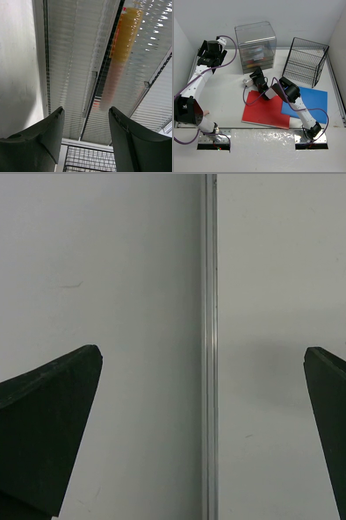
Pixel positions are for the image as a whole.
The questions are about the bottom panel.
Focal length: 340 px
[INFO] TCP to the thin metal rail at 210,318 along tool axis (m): 0.231
